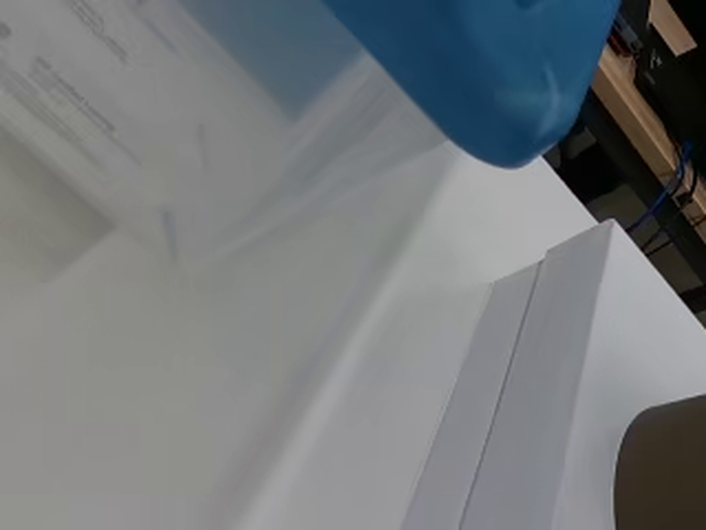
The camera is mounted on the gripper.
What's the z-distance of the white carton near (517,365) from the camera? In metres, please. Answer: 0.387
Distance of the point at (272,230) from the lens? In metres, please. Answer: 0.378
